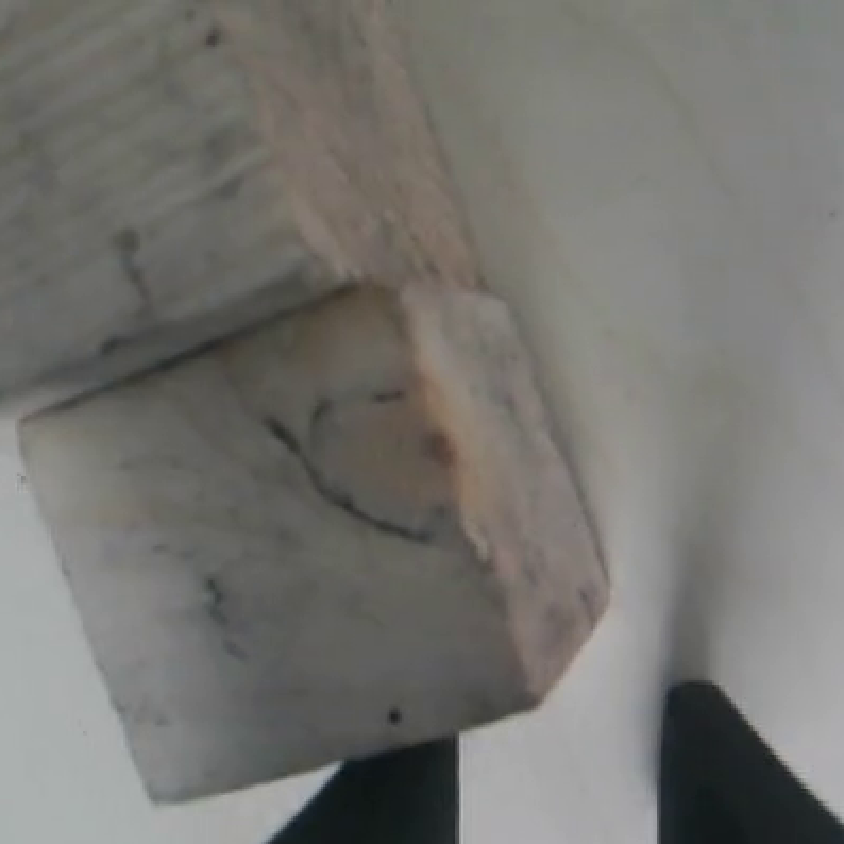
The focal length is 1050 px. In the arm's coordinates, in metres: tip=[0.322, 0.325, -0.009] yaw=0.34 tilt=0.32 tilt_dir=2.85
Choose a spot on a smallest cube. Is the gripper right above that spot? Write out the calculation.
Smallest cube: at (315, 577)
Spot straight below the gripper: (569, 715)
Gap right in the picture ≈ -0.012 m
Gap up in the picture ≈ 0.027 m
Picture right, in the arm's axes = (cos(yaw), sin(yaw)) = (cos(0.34), sin(0.34)) = (0.943, 0.333)
Picture up, in the arm's axes = (-sin(yaw), cos(yaw)) = (-0.333, 0.943)
Move = gap right × picture right + gap up × picture up = -0.012 × (0.943, 0.333) + 0.027 × (-0.333, 0.943) = (-0.020, 0.021) m
New position = tip + move = (0.322, 0.325) + (-0.020, 0.021) = (0.302, 0.346) m
Distance to move = √((-0.020)² + 0.021²) = 0.029 m
Lined up (within 0.02 m)? 0.029 ≥ 0.02, so no
